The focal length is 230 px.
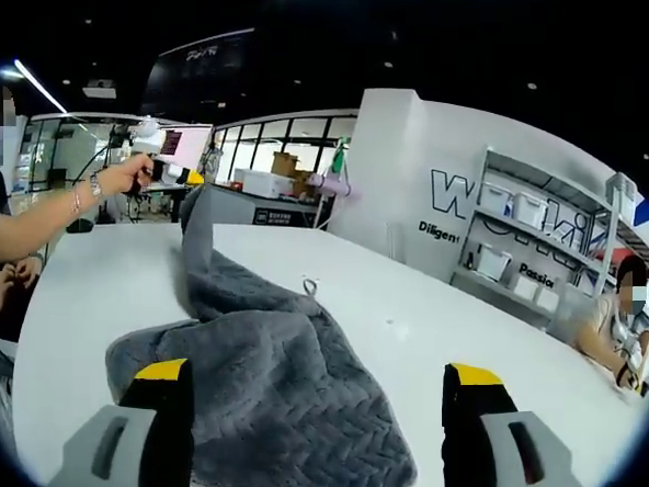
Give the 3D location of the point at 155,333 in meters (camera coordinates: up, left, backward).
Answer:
(-0.098, 0.188, -0.191)

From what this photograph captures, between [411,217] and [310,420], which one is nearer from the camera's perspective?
[310,420]

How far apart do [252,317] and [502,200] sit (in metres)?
2.259

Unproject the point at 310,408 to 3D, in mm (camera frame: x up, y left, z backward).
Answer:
(-157, 12, -179)

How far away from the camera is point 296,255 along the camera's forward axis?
720 millimetres

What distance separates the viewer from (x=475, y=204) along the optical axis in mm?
1762

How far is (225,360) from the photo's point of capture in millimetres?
175

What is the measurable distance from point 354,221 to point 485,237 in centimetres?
172.2

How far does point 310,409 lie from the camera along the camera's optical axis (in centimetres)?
17.8

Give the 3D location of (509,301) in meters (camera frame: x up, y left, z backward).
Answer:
(-0.572, -1.945, -1.791)

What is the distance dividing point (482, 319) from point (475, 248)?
1.952m

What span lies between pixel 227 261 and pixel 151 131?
33.3cm

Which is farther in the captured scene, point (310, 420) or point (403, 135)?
point (403, 135)

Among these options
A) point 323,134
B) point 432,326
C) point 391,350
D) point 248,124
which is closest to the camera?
point 391,350

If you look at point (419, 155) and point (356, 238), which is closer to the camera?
point (419, 155)

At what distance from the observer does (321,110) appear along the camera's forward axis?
4232 mm

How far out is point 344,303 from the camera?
473mm

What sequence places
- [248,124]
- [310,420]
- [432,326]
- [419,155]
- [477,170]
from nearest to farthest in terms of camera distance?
[310,420]
[432,326]
[477,170]
[419,155]
[248,124]

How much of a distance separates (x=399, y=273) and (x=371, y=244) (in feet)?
7.162

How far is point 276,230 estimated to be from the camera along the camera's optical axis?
992mm

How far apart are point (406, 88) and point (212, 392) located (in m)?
3.613

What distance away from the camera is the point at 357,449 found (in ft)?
0.470

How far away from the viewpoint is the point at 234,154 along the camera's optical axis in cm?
611.6
